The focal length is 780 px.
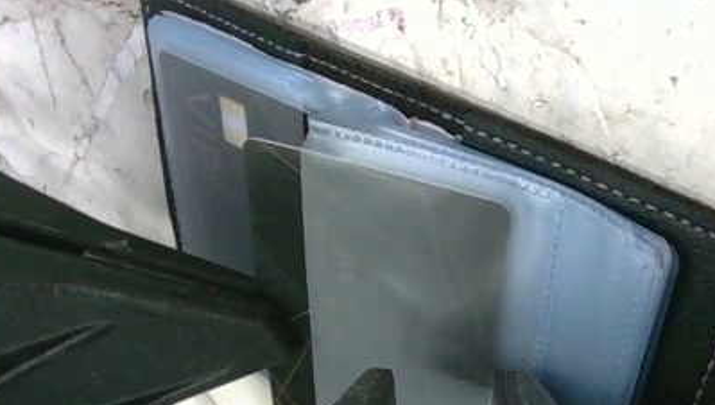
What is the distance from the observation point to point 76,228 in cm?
16.9

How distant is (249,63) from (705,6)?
10.0 cm

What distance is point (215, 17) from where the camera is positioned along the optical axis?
183 mm

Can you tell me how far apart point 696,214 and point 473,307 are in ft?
0.157

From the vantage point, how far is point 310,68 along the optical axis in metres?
0.163

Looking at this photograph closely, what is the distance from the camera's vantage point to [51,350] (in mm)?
167

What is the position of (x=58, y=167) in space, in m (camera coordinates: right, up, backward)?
(-0.105, 0.011, -0.301)

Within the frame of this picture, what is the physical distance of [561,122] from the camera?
126 millimetres

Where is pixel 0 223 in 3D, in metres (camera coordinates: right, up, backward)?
(-0.069, -0.005, -0.166)

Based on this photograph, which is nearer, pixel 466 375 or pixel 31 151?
pixel 466 375

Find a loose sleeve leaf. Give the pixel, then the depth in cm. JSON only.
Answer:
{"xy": [409, 275], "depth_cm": 15.2}

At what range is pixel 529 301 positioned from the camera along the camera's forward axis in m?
0.134

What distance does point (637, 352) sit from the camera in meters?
0.119

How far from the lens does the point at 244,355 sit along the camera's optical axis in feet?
0.563

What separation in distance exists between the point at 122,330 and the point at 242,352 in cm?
2.4

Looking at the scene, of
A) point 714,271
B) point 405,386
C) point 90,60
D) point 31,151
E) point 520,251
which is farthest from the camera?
point 31,151

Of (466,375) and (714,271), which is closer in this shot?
(714,271)

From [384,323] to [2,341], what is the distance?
0.250ft
